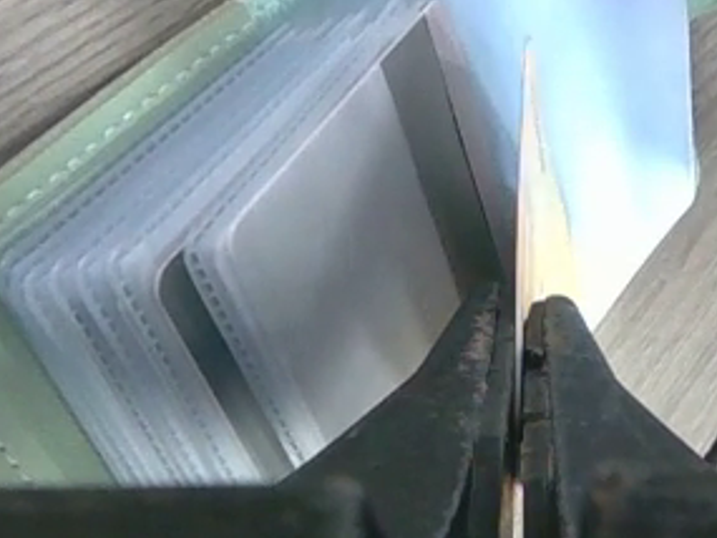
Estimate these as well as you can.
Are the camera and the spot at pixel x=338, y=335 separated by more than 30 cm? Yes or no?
No.
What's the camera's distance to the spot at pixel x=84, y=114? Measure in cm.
The camera is 13.1 cm from the spot at pixel x=84, y=114.
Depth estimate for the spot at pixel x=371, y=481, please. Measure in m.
That's 0.083 m.
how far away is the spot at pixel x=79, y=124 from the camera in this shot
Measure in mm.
The camera is 131 mm from the spot at pixel x=79, y=124.
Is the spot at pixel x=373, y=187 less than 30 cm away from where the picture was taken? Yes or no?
Yes.
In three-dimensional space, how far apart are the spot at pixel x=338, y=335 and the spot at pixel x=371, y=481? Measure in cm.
It's about 6.1 cm.
